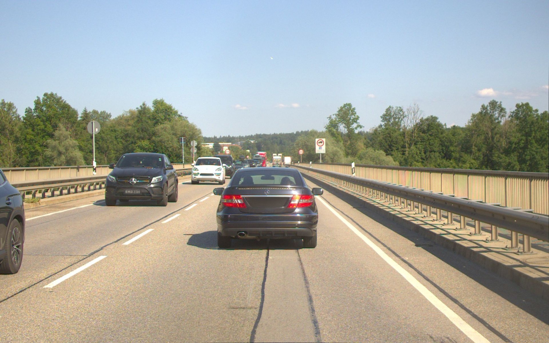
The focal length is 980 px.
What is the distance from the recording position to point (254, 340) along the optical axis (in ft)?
27.4

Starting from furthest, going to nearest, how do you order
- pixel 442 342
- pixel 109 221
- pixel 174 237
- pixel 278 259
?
pixel 109 221, pixel 174 237, pixel 278 259, pixel 442 342

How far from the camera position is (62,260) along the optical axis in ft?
48.3

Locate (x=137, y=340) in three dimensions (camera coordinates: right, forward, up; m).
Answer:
(-1.15, 8.29, -1.45)

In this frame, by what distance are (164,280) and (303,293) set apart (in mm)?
2036

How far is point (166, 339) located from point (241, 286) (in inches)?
136

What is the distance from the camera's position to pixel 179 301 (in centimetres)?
1054

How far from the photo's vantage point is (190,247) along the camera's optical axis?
56.2 feet

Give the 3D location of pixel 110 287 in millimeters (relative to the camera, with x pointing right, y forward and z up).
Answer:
(-1910, 11550, -1404)

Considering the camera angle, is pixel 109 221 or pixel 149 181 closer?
pixel 109 221

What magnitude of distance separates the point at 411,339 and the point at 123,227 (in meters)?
13.8

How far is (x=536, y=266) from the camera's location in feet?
41.2

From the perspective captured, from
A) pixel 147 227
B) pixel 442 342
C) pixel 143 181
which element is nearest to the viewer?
pixel 442 342

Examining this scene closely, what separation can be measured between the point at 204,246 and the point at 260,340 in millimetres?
8999

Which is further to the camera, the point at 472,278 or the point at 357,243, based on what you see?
the point at 357,243

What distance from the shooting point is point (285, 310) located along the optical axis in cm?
1004

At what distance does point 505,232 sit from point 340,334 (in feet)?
25.4

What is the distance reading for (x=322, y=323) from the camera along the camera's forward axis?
920cm

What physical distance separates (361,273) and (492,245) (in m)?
3.24

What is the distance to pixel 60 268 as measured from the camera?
1358cm

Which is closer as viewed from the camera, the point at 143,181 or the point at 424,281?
the point at 424,281

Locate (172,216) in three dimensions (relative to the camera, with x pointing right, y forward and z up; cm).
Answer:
(-271, 2643, -129)

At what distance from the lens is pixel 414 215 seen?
23.8m
